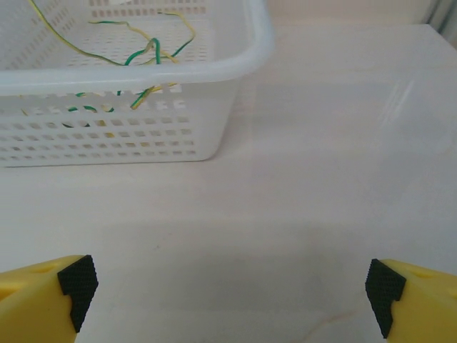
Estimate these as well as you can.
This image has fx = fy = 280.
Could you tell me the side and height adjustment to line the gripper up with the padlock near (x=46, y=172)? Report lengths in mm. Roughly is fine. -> Not in this picture
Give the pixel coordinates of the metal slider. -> Metal slider not visible
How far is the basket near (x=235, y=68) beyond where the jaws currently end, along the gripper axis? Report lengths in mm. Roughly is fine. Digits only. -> 73
